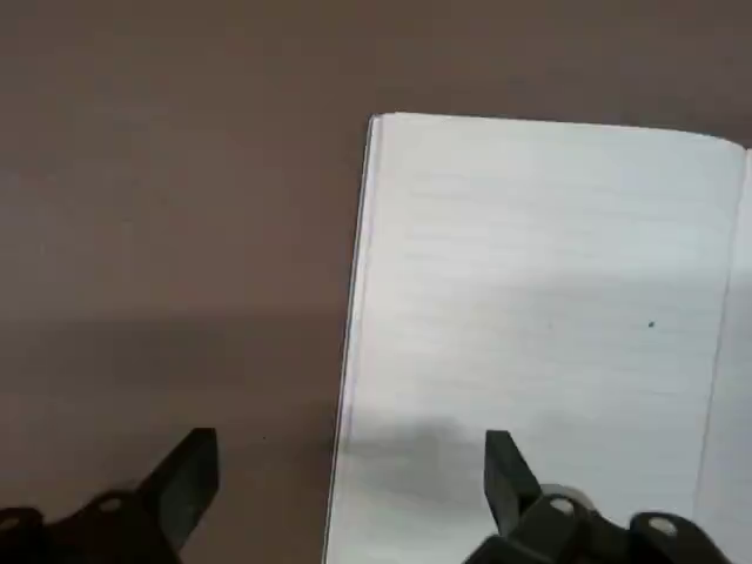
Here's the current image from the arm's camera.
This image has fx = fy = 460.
| gripper translation to the notebook at pixel (x=552, y=273) | 76 mm to the right, 53 mm up and 30 mm forward. |
